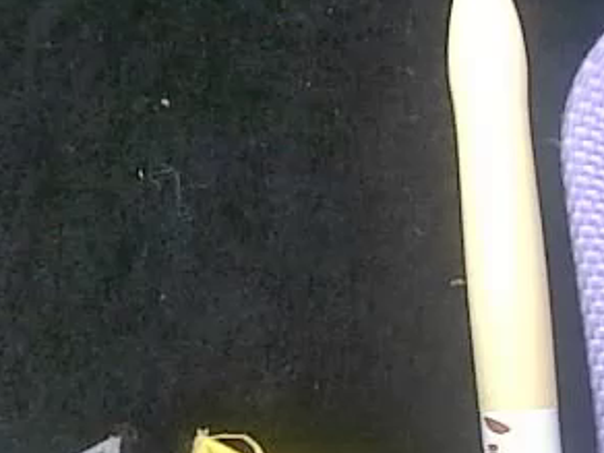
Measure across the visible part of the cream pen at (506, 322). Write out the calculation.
Actual size ≈ 1.2 cm
Edge pixels: (471, 326), (551, 319)
Apparent size = √((551 - 471)² + (326 - 319)²) = 80 px
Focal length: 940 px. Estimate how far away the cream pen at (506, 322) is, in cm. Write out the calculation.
Distance = focal length × actual size / apparent size = 940 × 1.2 / 80 = 14.1 cm
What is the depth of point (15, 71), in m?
0.154
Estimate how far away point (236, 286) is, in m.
0.152
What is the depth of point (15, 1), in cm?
15.5
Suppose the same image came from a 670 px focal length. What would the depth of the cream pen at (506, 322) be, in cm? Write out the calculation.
Distance = focal length × actual size / apparent size = 670 × 1.2 / 80 = 10.1 cm
